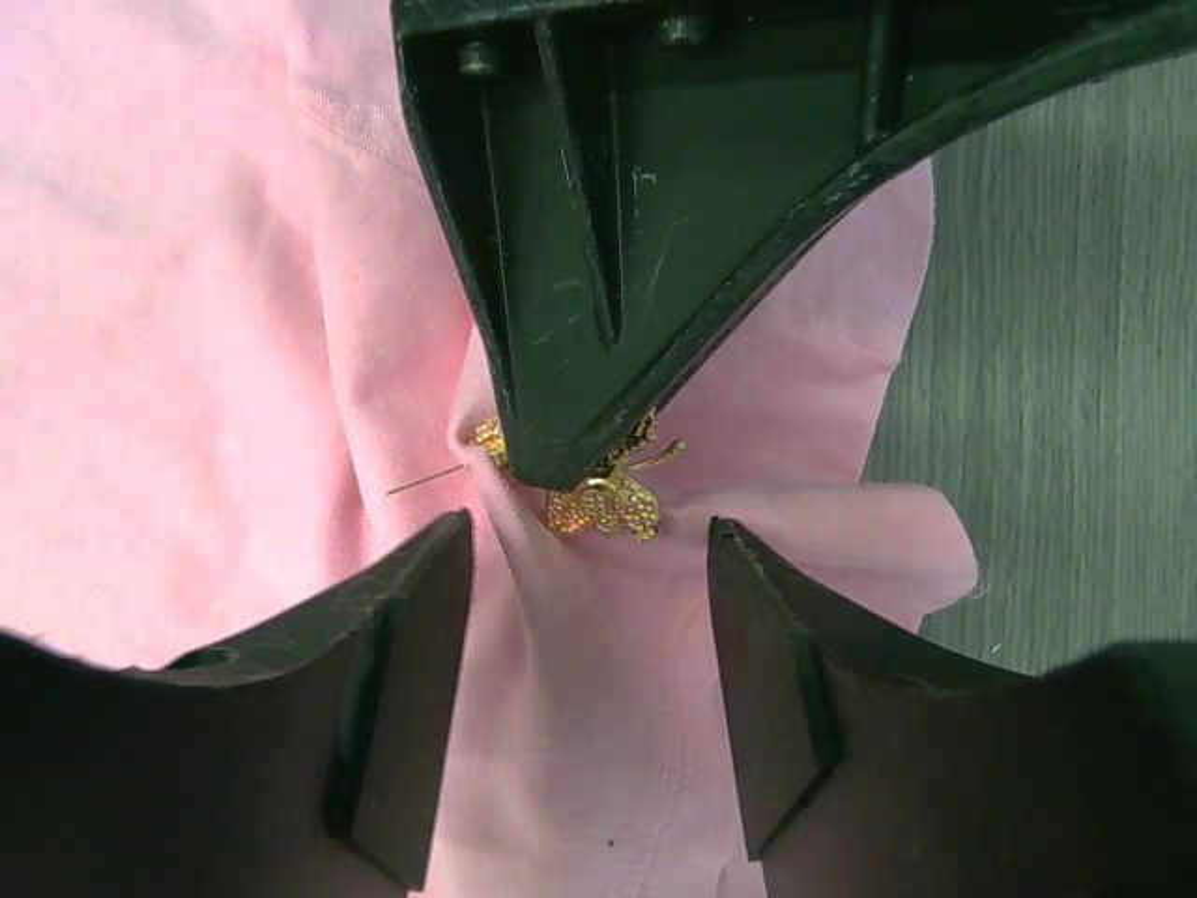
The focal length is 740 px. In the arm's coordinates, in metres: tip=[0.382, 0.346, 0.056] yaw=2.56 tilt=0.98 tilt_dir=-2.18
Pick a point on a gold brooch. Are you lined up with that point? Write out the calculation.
Gold brooch: pixel (612, 504)
Where the gripper would land if lowered straight down: (587, 535)
Gap right in the picture ≈ 0.005 m
Gap up in the picture ≈ 0.007 m
Picture right, in the arm's axes = (cos(yaw), sin(yaw)) = (cos(2.56), sin(2.56)) = (-0.836, 0.549)
Picture up, in the arm's axes = (-sin(yaw), cos(yaw)) = (-0.549, -0.836)
Move = gap right × picture right + gap up × picture up = 0.005 × (-0.836, 0.549) + 0.007 × (-0.549, -0.836) = (-0.008, -0.003) m
New position = tip + move = (0.382, 0.346) + (-0.008, -0.003) = (0.374, 0.343) m
Distance to move = √((-0.008)² + (-0.003)²) = 0.009 m
Lined up (within 0.02 m)? 0.009 < 0.02, so yes
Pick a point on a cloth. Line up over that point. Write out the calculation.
Cloth: pixel (238, 337)
Where the gripper would land if lowered straight down: (587, 535)
Gap right in the picture ≈ -0.089 m
Gap up in the picture ≈ 0.049 m
Picture right, in the arm's axes = (cos(yaw), sin(yaw)) = (cos(2.56), sin(2.56)) = (-0.836, 0.549)
Picture up, in the arm's axes = (-sin(yaw), cos(yaw)) = (-0.549, -0.836)
Move = gap right × picture right + gap up × picture up = -0.089 × (-0.836, 0.549) + 0.049 × (-0.549, -0.836) = (0.048, -0.090) m
New position = tip + move = (0.382, 0.346) + (0.048, -0.090) = (0.430, 0.256) m
Distance to move = √(0.048² + (-0.090)²) = 0.102 m
Lined up already (within 0.02 m)? 0.102 ≥ 0.02, so no
